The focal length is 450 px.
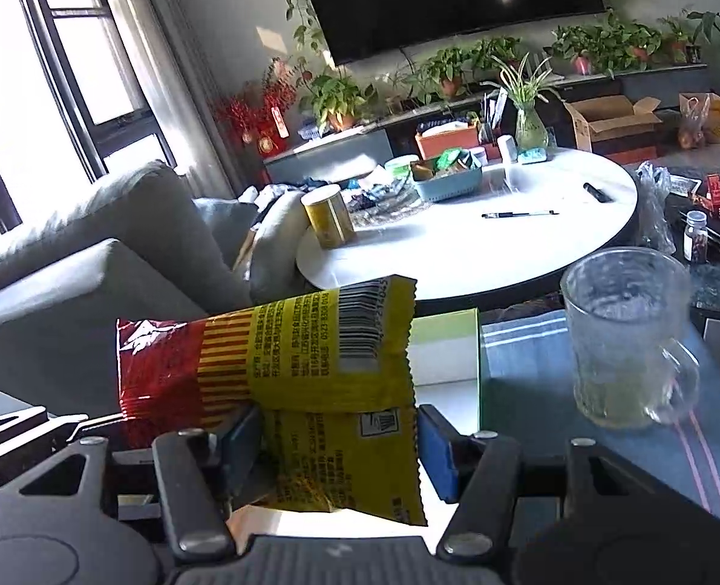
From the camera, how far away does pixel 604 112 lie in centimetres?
178.8

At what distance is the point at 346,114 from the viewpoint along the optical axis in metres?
2.055

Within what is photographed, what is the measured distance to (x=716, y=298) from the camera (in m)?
0.521

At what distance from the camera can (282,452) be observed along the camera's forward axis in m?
0.133

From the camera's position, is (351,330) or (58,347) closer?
(351,330)

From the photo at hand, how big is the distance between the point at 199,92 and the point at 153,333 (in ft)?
7.321

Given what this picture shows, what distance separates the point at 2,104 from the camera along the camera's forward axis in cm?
109.9

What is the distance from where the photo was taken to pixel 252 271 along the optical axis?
771 millimetres

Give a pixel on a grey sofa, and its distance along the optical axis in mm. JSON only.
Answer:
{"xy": [89, 266], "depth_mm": 448}

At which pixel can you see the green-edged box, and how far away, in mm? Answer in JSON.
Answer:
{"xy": [446, 326], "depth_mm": 314}

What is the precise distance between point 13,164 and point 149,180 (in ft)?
3.793

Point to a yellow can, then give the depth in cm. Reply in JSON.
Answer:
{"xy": [328, 215], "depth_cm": 86.3}

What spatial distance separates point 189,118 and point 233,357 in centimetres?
213.6

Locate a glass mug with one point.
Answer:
[627, 338]

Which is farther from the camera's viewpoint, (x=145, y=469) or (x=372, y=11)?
(x=372, y=11)

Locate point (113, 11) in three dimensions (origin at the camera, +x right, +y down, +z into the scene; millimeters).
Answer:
(-1157, -1369, 1606)

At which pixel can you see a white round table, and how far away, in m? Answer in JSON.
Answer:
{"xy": [453, 259], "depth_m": 0.698}

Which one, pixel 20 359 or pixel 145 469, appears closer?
pixel 145 469

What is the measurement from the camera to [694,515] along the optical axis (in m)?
0.052

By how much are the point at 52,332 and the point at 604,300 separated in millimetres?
606

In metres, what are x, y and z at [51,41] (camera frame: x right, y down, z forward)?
(-1.210, -1.023, 1.272)

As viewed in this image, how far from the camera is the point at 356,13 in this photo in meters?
1.915
